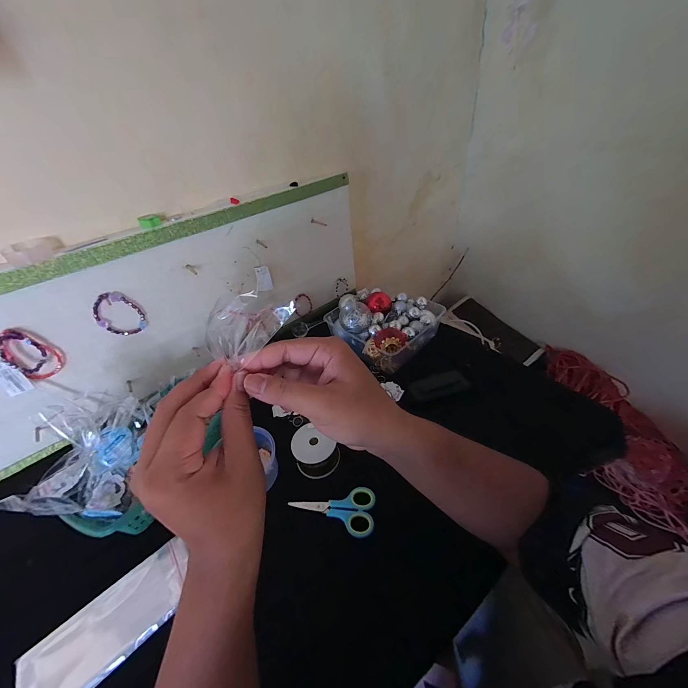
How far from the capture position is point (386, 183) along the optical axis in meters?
0.840

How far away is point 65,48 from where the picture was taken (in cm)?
37.9

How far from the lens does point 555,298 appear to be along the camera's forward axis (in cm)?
92.5

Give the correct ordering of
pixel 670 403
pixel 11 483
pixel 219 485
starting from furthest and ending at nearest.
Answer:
1. pixel 670 403
2. pixel 11 483
3. pixel 219 485

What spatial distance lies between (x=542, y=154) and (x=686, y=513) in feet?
3.214

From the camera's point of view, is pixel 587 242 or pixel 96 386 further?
pixel 587 242

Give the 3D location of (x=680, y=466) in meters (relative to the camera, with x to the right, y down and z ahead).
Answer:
(0.941, 0.342, 0.817)

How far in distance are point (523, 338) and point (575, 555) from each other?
36.84 inches

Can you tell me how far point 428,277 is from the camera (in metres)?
1.124

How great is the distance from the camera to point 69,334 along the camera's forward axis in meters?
0.491

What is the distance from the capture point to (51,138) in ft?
1.330

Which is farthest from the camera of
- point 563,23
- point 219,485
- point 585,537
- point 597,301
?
point 597,301

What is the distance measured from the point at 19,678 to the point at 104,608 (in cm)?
8.1

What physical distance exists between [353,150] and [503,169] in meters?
0.466

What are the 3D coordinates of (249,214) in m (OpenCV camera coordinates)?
(-0.181, -0.249, 0.562)

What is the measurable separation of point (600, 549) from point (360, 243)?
829mm

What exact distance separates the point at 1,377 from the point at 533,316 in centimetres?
134.9

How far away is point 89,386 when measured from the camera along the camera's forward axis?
0.522 metres

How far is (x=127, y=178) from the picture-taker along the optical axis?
1.542 ft

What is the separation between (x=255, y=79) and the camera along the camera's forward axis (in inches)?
20.54

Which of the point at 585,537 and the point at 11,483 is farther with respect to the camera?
the point at 11,483

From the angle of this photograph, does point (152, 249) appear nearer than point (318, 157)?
Yes

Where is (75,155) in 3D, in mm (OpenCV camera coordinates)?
(-391, -275, 427)
